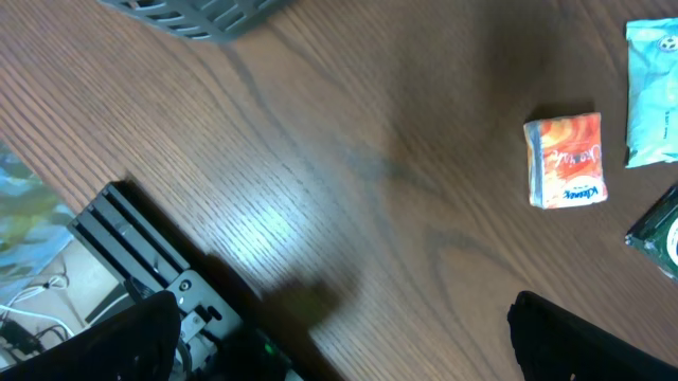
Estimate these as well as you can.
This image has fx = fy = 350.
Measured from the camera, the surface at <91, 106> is 32.0 centimetres away.
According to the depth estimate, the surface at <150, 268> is 30.9 centimetres from the camera.
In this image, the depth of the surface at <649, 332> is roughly 30.9 centimetres.
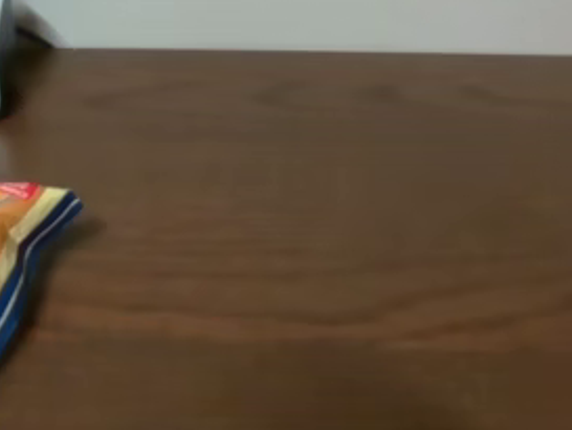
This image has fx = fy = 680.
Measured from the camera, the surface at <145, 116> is 49.9 centimetres away.
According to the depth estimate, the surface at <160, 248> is 37.9 centimetres from the camera.
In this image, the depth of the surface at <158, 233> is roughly 38.9 centimetres.
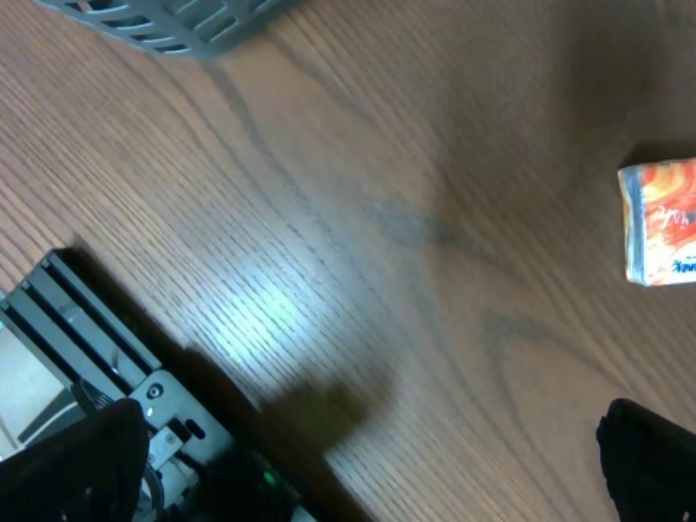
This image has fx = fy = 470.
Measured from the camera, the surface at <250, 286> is 32.2 centimetres away.
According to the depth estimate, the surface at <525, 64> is 29.5 centimetres from the camera.
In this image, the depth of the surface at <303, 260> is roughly 31.8 centimetres.
